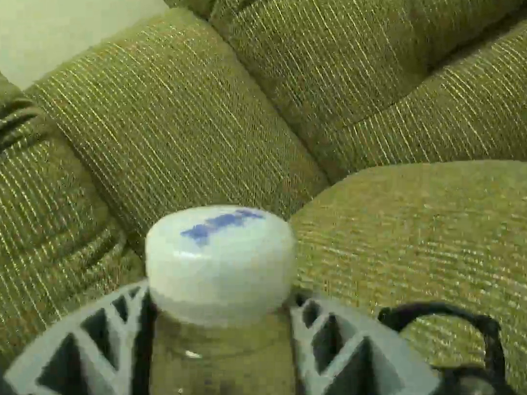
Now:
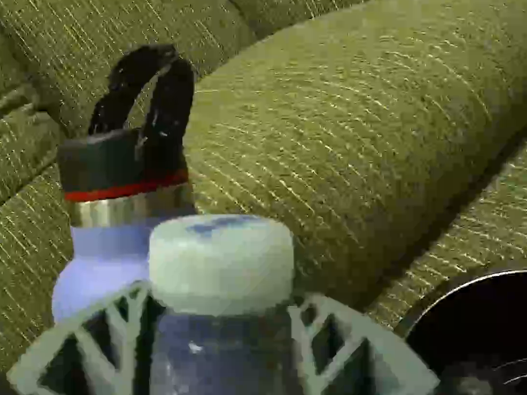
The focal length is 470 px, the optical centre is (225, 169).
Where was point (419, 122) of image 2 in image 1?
out of view
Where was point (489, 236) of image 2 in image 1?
out of view
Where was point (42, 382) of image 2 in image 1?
on the gripper
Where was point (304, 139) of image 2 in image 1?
hidden
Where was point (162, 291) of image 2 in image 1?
on the gripper
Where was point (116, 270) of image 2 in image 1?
out of view
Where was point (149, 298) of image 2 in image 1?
on the gripper
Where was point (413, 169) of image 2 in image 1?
out of view
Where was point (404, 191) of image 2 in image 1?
out of view
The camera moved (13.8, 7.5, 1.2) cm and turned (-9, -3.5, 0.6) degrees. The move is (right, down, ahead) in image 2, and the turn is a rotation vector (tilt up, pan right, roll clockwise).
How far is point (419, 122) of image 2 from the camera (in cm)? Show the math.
Same point in image 1: out of view, so can't triangulate
Depth by eye ≈ 25.0 cm
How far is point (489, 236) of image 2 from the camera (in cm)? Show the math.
Same point in image 1: out of view, so can't triangulate
Depth by eye ≈ 23.5 cm
